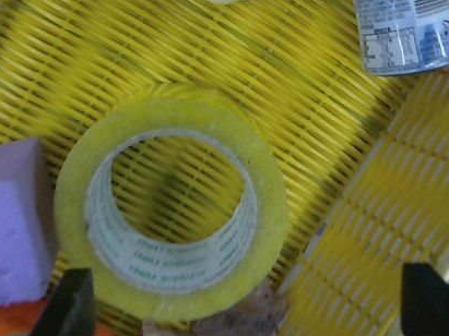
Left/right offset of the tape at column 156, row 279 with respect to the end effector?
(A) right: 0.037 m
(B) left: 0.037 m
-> B
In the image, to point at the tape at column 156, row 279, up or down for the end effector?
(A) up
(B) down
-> B
